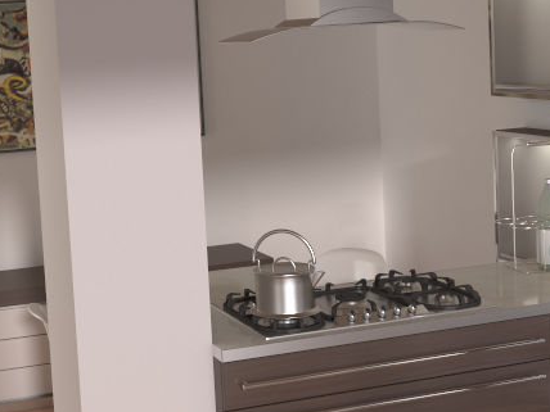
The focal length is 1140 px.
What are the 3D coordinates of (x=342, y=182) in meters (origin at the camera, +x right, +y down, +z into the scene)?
(0.39, -0.14, 6.75)

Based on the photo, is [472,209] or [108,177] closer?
[108,177]

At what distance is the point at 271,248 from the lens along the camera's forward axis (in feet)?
21.7

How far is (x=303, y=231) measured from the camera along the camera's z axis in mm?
6687

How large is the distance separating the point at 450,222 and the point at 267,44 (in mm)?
1413

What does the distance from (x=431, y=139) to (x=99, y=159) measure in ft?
11.2

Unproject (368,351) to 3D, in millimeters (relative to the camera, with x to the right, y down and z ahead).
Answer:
(272, 428, 3457)

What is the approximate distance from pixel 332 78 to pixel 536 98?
1.95 meters

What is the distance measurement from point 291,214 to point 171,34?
3.53 m

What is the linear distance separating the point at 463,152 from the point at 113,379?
3.21 m

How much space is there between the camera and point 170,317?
10.8 ft

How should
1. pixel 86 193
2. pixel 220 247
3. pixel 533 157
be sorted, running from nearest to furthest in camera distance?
1. pixel 86 193
2. pixel 533 157
3. pixel 220 247

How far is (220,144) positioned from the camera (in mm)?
6413

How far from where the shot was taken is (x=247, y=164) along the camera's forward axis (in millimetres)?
6494

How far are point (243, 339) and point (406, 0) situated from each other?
344 cm

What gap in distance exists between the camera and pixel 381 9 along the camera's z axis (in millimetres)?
3495

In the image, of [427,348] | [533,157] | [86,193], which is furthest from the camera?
[533,157]

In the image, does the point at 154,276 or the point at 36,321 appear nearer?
the point at 154,276

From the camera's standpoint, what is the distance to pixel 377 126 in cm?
679

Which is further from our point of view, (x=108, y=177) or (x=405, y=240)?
(x=405, y=240)

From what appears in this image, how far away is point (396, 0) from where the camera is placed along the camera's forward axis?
646 cm

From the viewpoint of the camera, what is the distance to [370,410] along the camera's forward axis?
3.49 meters

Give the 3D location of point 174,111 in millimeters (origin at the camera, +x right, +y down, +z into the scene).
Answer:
(-285, -269, 3205)
